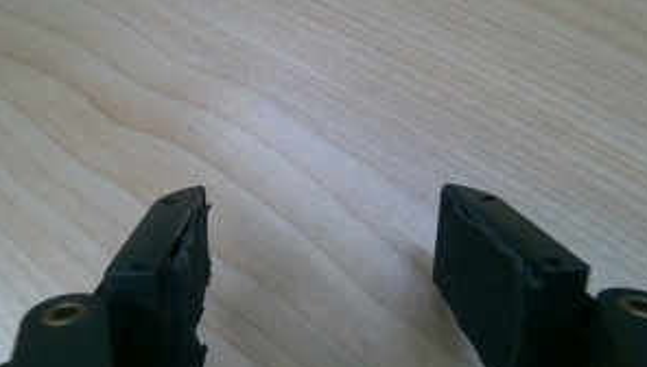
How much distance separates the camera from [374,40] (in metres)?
0.15

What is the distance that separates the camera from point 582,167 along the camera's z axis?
12.7cm

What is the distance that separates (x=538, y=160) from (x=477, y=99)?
23mm

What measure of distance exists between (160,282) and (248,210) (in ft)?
0.19

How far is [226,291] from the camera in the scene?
113 mm

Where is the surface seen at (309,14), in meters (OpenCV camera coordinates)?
(-0.005, -0.054, 0.153)

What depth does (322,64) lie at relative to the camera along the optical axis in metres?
0.14

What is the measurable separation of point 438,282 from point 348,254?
2.2cm

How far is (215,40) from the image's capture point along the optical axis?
5.86 inches

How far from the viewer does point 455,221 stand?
8.9 cm

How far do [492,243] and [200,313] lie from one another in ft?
0.17

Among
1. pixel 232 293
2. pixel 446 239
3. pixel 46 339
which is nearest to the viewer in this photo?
pixel 46 339

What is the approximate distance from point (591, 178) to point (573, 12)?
0.187 ft

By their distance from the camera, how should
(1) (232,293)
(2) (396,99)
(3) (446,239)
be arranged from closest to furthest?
(3) (446,239) → (1) (232,293) → (2) (396,99)

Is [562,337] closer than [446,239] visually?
Yes

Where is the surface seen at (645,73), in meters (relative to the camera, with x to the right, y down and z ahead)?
(0.089, -0.031, 0.139)

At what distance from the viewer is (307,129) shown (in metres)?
0.13

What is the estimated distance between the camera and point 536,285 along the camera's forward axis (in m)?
0.07

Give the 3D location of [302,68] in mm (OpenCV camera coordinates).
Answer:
(-7, -34, 143)

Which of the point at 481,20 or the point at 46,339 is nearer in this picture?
the point at 46,339

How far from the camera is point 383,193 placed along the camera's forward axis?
0.12 metres

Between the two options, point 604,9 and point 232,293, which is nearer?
point 232,293

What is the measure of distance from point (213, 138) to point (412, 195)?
5.7cm
